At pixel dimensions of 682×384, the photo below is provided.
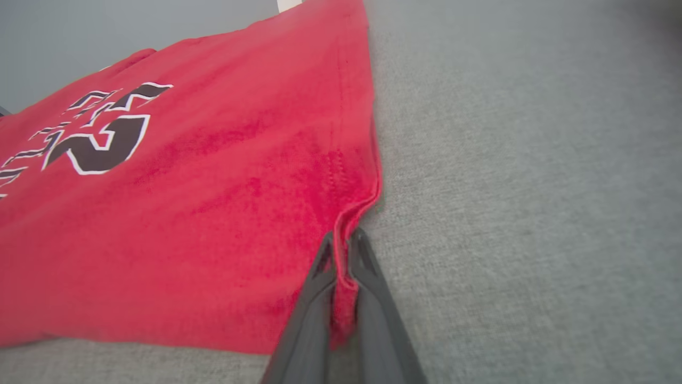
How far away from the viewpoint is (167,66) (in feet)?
0.579

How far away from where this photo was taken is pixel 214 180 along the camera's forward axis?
11.2 cm

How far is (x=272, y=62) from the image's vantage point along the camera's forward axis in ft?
0.487

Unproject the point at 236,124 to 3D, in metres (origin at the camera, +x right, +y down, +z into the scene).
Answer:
(-0.051, -0.044, 0.128)

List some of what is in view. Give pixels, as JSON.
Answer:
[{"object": "red hem", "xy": [344, 298]}]

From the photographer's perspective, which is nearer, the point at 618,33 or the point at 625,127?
the point at 625,127

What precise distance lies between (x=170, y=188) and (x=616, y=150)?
0.545ft

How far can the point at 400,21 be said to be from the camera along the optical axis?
146mm

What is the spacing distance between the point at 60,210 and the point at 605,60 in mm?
248

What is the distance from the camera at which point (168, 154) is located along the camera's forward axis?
128 millimetres

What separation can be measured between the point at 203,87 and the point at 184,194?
80 mm

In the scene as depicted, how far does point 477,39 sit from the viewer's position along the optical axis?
0.121m

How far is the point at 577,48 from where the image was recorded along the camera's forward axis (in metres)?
0.103

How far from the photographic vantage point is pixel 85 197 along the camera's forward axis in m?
0.125

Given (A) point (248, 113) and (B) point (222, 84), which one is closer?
(A) point (248, 113)

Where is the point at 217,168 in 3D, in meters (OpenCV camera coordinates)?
(-0.055, -0.020, 0.116)

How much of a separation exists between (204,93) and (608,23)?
200 mm

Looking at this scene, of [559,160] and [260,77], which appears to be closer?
[559,160]
